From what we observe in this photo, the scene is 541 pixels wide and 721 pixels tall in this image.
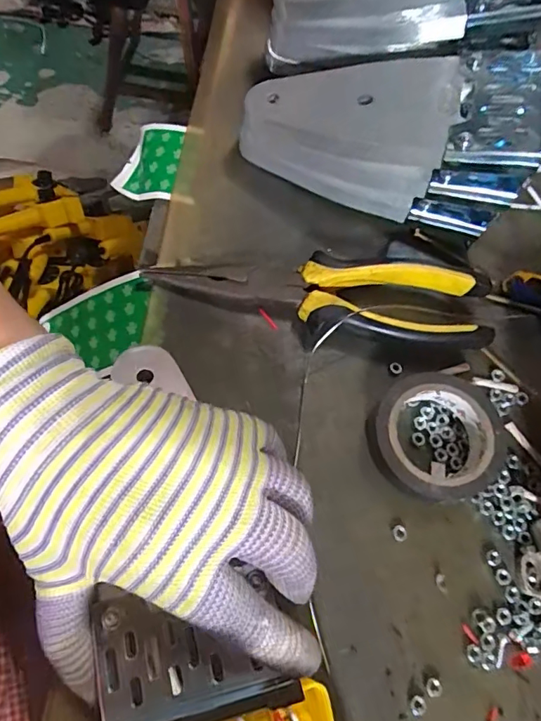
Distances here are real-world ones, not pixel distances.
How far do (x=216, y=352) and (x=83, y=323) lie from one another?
0.286ft

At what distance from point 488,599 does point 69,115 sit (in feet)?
4.763

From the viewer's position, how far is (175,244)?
29.1cm

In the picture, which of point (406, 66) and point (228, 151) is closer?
point (406, 66)

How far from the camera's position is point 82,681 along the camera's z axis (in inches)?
7.38

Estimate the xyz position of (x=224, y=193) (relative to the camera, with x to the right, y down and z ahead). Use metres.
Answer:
(-0.032, -0.109, 0.312)

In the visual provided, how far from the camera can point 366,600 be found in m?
0.238

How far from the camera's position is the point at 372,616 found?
0.236 metres

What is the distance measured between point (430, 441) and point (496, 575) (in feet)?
0.226

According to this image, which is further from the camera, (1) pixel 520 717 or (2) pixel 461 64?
(2) pixel 461 64

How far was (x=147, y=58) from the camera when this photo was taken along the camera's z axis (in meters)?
1.361

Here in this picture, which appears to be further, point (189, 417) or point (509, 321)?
point (509, 321)

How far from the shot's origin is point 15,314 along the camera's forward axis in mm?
224

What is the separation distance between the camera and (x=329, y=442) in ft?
0.860

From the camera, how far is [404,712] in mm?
224

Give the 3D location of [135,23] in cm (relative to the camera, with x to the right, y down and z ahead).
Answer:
(-39.9, -98.5, 136.6)

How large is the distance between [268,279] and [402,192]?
9.3cm

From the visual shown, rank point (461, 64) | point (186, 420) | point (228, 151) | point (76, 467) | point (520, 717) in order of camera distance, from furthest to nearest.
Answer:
point (228, 151) → point (461, 64) → point (520, 717) → point (186, 420) → point (76, 467)

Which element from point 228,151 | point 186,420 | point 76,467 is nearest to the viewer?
point 76,467

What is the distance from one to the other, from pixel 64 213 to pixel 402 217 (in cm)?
73.4

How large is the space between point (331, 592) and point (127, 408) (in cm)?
13.2

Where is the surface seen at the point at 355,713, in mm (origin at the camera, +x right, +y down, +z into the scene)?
(36, 155, 222)

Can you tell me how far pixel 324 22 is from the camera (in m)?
0.305
